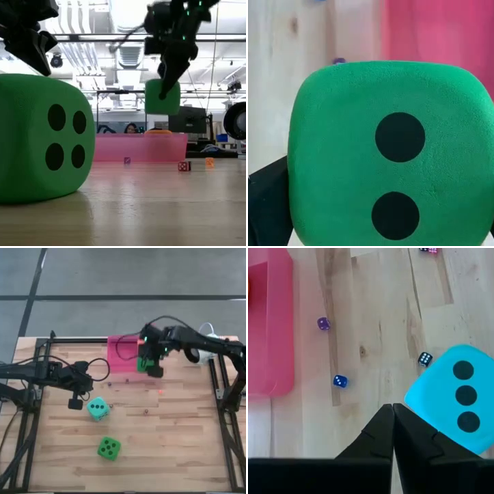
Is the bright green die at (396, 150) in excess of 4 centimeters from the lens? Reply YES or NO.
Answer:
YES
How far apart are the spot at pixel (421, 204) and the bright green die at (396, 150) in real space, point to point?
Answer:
approx. 2.1 centimeters
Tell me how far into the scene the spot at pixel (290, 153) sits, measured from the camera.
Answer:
approx. 7.7 centimeters
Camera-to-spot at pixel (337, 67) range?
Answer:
approx. 7.6 centimeters
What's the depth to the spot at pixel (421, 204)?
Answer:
approx. 7.6 centimeters
